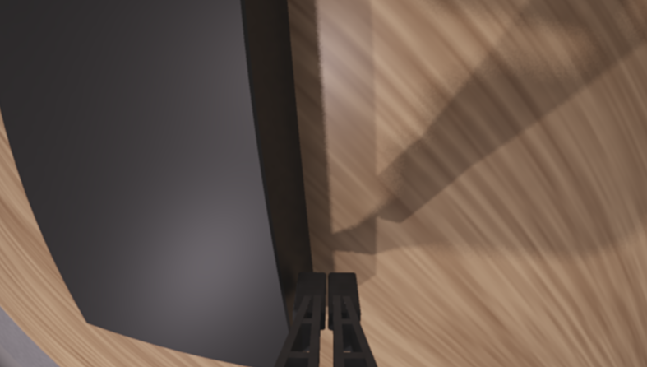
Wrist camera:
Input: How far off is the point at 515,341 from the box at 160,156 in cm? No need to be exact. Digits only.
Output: 17
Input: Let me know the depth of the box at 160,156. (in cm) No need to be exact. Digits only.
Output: 10
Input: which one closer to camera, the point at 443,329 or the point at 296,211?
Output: point at 296,211
